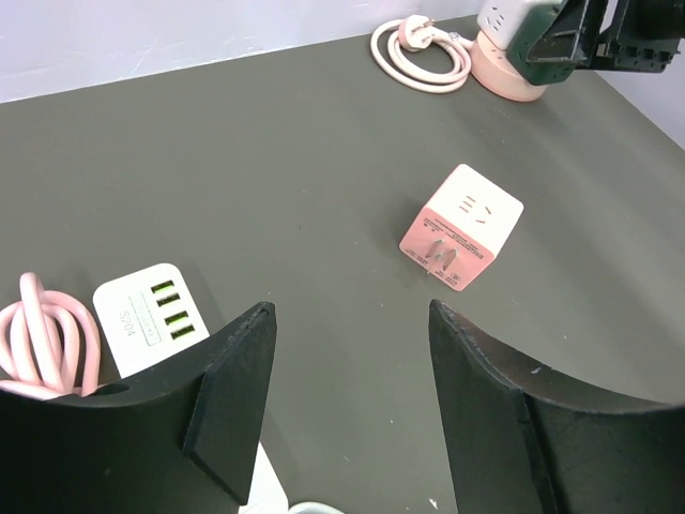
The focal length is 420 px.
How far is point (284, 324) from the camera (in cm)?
28.3
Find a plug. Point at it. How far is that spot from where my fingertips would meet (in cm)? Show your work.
Where the fingertips would meet: pixel (350, 311), depth ≈ 14.9 cm
Plug: pixel (460, 230), depth ≈ 28.4 cm
Forward = object depth − fingertip depth = 28.4 − 14.9 = 13.5 cm
Right of the fingertips ≈ 7.6 cm
Down from the fingertips ≈ -3.7 cm
Distance = √(forward² + right² + down²) = √(13.5² + 7.6² + (-3.7)²) = 15.9 cm
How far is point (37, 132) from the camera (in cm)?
31.3
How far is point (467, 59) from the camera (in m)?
0.474
